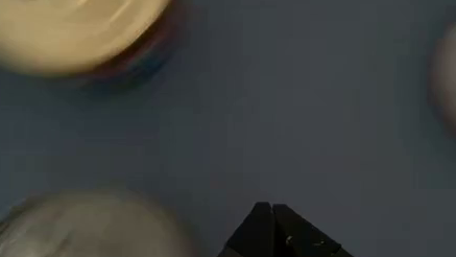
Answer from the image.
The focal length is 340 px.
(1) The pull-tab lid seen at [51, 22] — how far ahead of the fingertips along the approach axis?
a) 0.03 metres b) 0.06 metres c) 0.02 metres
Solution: a) 0.03 metres
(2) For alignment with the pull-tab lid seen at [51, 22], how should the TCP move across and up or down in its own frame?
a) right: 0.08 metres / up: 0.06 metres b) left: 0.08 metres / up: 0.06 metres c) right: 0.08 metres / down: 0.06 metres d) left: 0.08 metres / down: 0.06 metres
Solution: b) left: 0.08 metres / up: 0.06 metres
